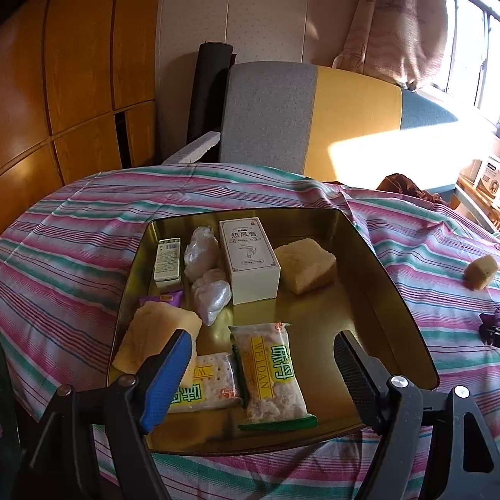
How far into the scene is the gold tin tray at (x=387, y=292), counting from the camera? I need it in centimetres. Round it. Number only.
24

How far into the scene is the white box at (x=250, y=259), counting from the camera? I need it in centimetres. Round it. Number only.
25

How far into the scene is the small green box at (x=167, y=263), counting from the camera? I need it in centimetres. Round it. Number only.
26

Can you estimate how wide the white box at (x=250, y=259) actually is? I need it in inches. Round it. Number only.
2

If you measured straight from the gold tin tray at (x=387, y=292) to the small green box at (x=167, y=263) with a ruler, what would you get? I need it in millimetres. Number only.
255

